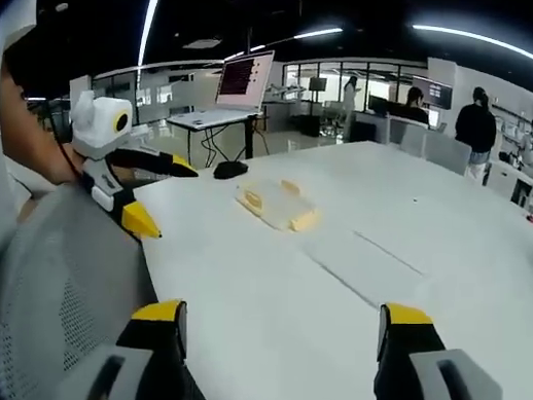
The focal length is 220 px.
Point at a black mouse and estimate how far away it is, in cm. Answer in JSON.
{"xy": [226, 169], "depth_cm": 58.0}
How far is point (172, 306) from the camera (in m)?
0.09
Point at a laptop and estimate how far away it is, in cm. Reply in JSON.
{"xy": [244, 76], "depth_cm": 75.0}
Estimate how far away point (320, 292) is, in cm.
25.8
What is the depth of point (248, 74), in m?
0.73
